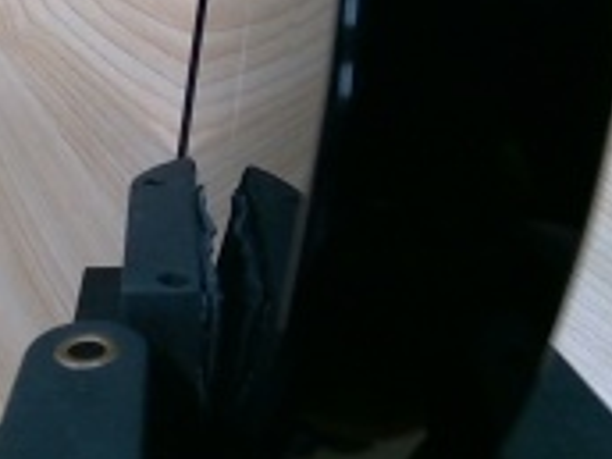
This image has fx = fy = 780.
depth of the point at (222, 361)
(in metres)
about 0.078 m
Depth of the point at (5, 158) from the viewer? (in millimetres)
about 285 mm
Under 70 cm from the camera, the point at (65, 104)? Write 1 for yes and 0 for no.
1
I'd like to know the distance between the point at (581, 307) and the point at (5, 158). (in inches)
about 8.2 in
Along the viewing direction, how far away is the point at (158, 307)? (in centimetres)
about 8.0 cm
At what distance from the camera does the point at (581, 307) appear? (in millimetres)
about 255 mm
